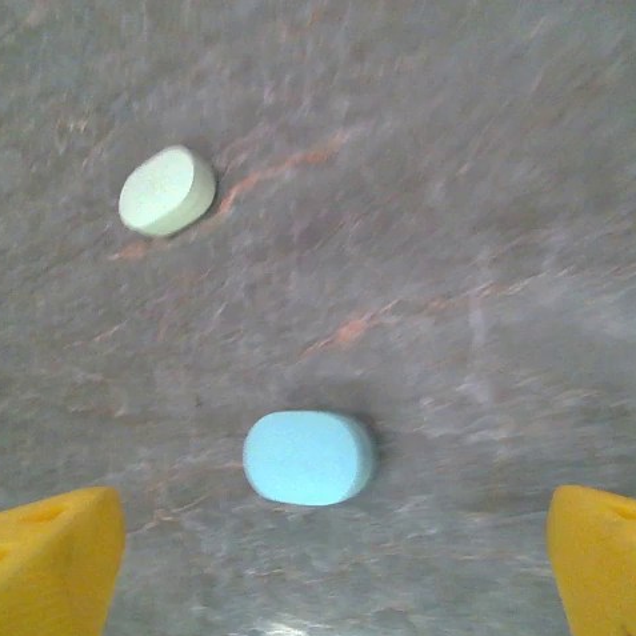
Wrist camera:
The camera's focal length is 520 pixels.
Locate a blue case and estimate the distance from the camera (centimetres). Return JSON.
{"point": [310, 458], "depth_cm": 23}
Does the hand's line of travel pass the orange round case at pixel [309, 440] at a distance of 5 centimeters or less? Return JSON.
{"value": null}
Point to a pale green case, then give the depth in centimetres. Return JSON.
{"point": [167, 191], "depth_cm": 30}
